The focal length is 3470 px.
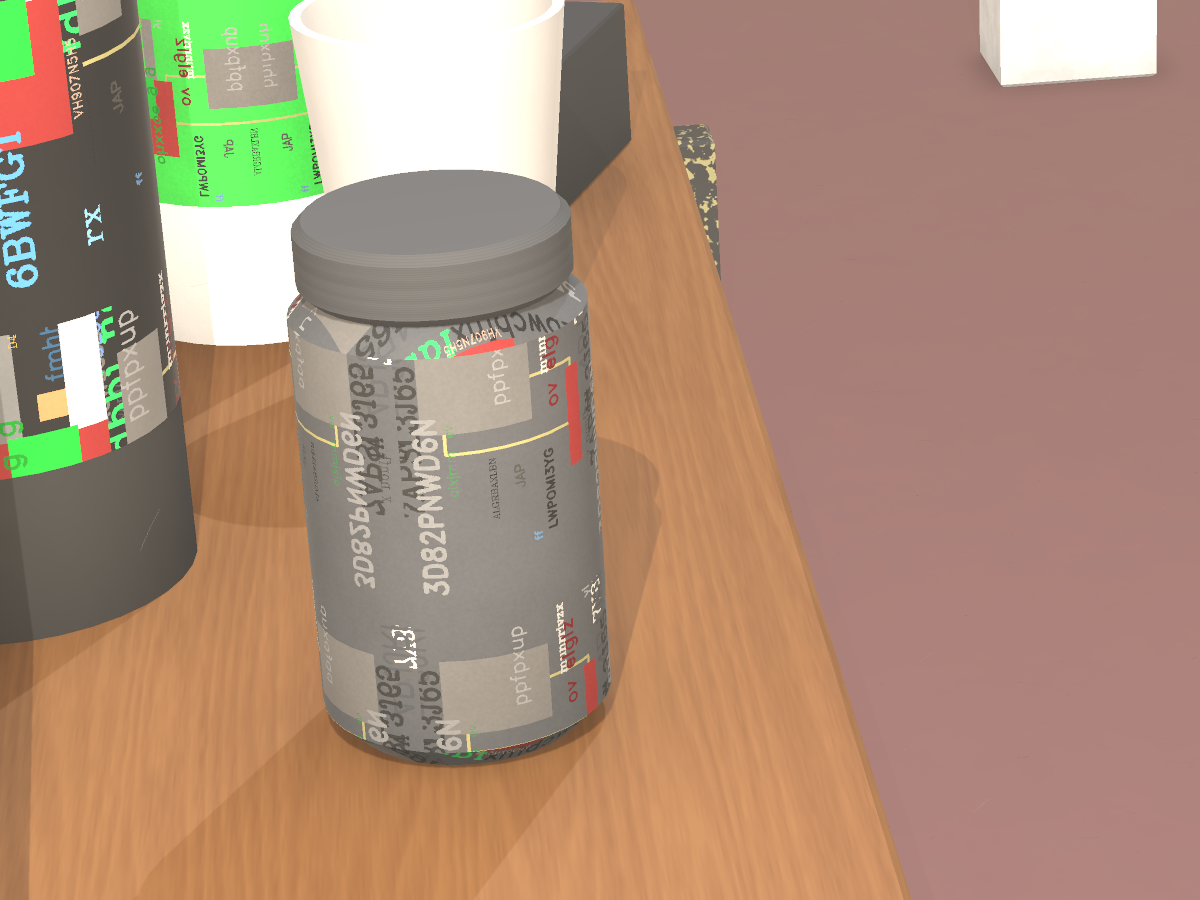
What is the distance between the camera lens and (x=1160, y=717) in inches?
96.77

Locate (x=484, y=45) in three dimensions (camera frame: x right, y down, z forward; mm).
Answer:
(-28, -100, 855)

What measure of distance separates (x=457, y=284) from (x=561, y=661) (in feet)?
0.284

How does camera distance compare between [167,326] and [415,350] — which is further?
[167,326]

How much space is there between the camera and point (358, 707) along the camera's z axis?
71.4 centimetres

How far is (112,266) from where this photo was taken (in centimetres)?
76.7

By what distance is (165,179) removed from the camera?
0.935 metres

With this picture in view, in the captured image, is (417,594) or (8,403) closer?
(417,594)

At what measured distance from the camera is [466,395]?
67.8 cm

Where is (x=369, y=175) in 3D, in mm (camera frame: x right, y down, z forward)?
(-58, -69, 873)

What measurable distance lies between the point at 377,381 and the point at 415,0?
0.259 meters

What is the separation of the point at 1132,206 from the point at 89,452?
9.121 ft

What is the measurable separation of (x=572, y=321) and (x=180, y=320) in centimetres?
28.3

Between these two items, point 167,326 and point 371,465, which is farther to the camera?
point 167,326

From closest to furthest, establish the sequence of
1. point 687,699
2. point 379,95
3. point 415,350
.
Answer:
1. point 415,350
2. point 687,699
3. point 379,95

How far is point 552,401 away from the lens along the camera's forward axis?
2.261ft

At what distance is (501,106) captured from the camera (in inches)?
34.06

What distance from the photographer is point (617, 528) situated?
2.696 ft

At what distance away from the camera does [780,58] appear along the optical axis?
401.1 cm

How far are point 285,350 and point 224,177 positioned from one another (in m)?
0.050

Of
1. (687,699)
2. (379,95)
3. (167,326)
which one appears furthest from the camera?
(379,95)

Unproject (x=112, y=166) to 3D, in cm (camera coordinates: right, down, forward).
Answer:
(-10.7, -6.2, 76.1)

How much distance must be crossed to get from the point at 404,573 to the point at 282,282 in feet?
0.861
